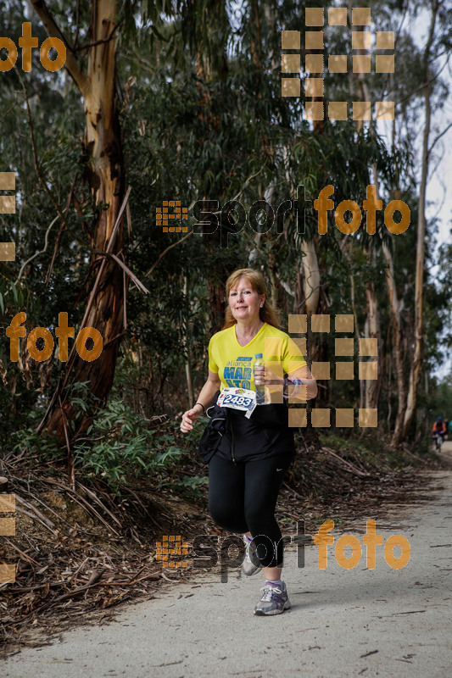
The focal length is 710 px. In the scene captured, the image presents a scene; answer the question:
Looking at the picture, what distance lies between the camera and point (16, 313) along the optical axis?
5.56 m

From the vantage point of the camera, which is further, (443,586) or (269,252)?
(269,252)

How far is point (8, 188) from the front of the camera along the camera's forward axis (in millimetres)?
7273

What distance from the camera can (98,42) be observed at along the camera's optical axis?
6.54 meters

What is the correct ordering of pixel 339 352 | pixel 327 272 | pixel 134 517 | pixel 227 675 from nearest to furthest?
pixel 227 675
pixel 134 517
pixel 327 272
pixel 339 352

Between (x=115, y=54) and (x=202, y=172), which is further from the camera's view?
(x=202, y=172)

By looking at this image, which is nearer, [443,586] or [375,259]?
[443,586]

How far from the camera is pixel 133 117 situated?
8906 mm

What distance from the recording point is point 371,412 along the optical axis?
1822 cm

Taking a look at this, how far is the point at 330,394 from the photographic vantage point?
47.2 ft

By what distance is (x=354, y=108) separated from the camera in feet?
54.1

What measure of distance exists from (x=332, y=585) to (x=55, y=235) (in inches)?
165

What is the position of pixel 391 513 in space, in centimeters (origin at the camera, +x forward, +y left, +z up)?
(717, -166, -175)

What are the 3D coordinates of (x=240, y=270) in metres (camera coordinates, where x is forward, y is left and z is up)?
(3.95, -0.08, 0.38)

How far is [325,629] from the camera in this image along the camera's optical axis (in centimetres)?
327

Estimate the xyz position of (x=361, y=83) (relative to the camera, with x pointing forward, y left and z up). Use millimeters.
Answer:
(16203, -3079, 5803)

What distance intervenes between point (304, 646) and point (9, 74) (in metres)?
12.6

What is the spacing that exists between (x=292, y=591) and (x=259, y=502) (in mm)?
782

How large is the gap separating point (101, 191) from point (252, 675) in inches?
186

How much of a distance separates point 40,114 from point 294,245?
31.6ft

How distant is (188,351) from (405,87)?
16.2 m

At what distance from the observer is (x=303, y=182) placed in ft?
27.3

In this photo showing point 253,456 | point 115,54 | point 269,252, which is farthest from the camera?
point 269,252
